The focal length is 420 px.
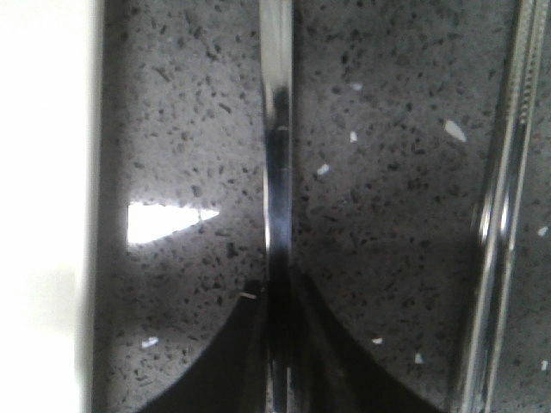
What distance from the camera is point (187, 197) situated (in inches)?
4.76

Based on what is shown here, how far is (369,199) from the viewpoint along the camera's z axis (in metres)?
0.122

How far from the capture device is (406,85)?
0.384ft

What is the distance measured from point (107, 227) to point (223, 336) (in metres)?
0.056

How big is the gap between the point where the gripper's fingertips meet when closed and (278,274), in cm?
1.1

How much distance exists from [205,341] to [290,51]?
0.087 m

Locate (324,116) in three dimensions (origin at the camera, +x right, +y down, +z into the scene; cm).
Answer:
(1.4, -2.2, 11.8)

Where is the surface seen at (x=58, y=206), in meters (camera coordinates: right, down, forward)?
(-0.060, 0.003, 0.119)

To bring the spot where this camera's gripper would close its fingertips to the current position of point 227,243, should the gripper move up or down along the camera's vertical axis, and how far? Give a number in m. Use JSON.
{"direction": "up", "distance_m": 0.018}

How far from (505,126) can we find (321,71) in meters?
0.053

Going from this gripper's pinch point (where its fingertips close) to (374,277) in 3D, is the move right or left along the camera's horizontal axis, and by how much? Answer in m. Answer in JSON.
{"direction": "right", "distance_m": 0.027}

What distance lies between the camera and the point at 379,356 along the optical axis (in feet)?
0.426

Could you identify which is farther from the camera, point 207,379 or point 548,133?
point 548,133

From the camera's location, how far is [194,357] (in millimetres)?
129

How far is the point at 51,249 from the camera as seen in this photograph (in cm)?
12.1

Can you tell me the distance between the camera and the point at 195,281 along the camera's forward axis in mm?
125

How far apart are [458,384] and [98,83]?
136 mm

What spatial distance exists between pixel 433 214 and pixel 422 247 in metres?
0.010

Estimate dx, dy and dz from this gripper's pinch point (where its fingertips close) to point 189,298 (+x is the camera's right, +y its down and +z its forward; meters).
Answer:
(-0.028, -0.002, 0.009)

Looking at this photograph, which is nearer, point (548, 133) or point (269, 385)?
point (269, 385)

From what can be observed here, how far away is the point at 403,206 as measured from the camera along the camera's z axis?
122mm

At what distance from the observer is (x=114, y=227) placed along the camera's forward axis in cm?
12.2

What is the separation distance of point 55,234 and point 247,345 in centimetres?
7.1

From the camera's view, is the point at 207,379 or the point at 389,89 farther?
the point at 389,89

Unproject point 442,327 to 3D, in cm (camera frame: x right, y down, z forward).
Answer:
(5.1, 3.9, 12.9)
